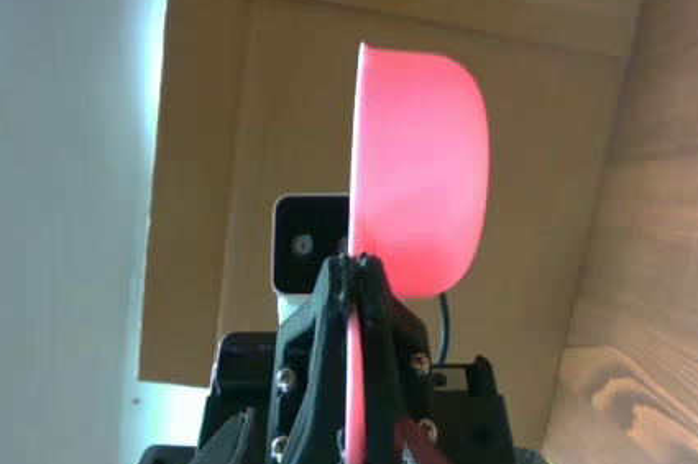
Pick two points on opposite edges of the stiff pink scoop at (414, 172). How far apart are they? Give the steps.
Real size: about 3.5 cm
Edges: (352, 169), (487, 177)
Size in the image = sqrt((487 - 352)^2 + (177 - 169)^2) = 135 px
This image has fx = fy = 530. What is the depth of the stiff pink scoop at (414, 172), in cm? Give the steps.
Distance = focal length * real size / size in the image = 530 * 3.5 / 135 = 13.7 cm
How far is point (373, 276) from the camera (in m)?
0.116
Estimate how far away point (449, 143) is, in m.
0.137
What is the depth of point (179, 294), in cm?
94.7
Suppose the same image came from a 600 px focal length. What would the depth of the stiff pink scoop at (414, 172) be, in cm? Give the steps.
Distance = focal length * real size / size in the image = 600 * 3.5 / 135 = 15.6 cm
